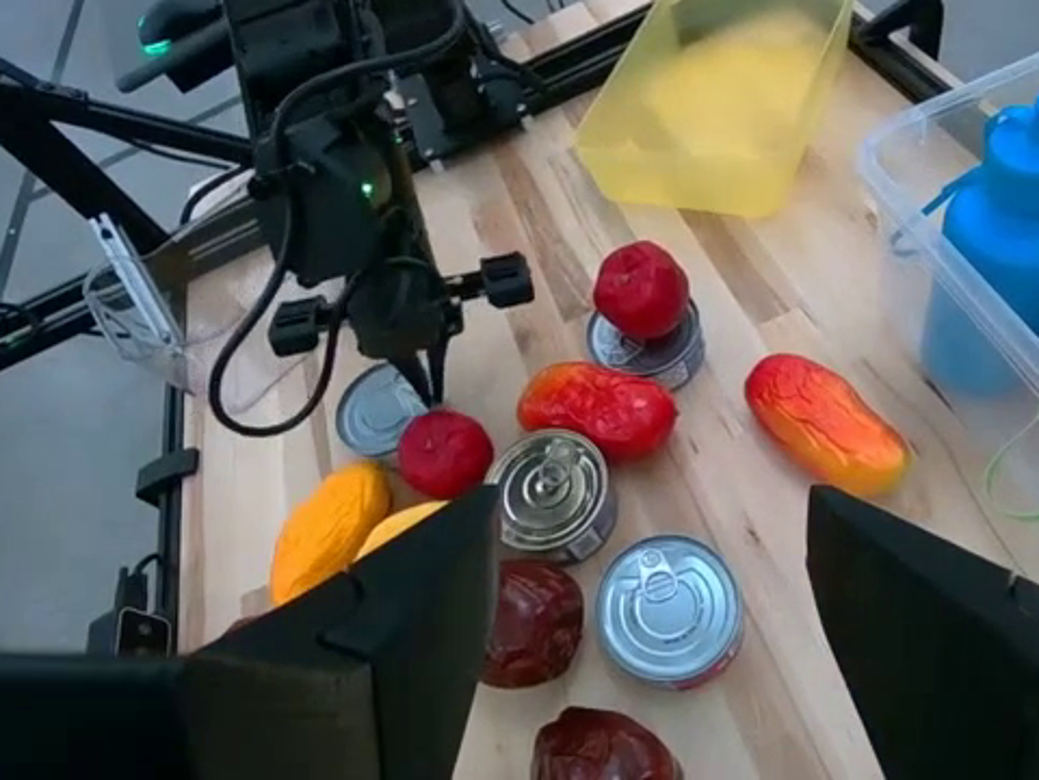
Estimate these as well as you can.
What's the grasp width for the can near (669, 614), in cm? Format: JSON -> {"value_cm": 8.5}
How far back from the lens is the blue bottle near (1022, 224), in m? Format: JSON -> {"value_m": 0.345}
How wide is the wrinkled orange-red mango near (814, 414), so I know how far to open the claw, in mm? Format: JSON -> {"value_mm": 54}
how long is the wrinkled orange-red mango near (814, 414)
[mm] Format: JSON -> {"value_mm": 113}
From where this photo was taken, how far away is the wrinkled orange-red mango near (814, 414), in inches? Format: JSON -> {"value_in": 16.8}
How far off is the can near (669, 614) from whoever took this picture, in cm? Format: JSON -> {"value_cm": 40.9}
